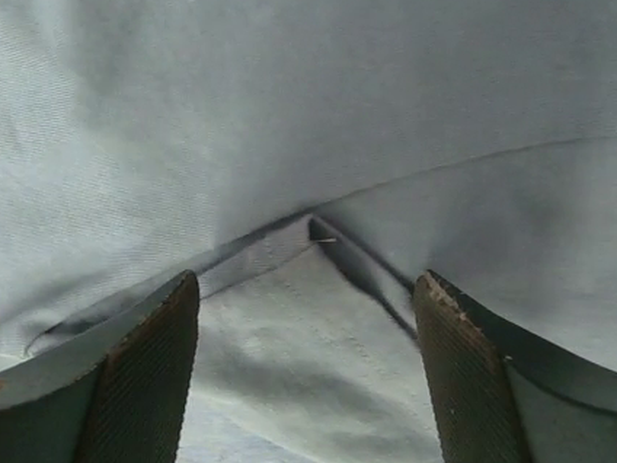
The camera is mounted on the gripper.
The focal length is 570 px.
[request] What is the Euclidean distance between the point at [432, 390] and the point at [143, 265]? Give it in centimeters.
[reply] Approximately 10 centimeters.
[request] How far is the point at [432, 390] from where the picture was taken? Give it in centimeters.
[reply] I'd estimate 14 centimeters.
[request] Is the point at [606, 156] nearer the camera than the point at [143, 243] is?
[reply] Yes.
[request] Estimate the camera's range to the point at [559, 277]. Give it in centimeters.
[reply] The depth is 14 centimeters.
